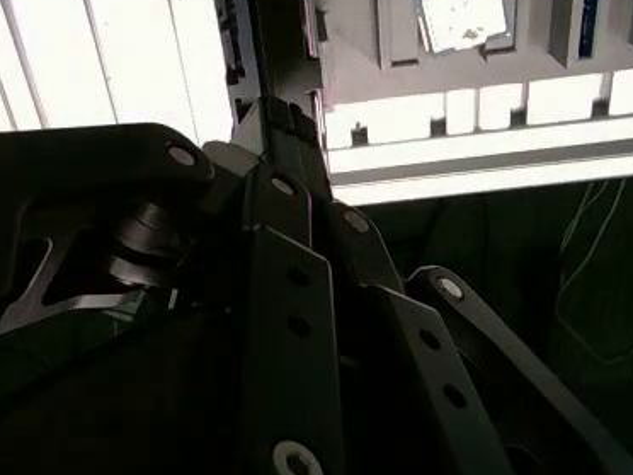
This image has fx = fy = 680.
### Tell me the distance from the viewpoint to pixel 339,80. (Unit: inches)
12.8 in.

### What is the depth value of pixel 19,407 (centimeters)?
6.7 cm.

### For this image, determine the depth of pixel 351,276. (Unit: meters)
0.112 m.

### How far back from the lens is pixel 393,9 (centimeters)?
29.7 cm.

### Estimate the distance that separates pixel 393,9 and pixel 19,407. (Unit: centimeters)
26.7 cm.

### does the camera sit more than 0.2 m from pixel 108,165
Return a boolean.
False

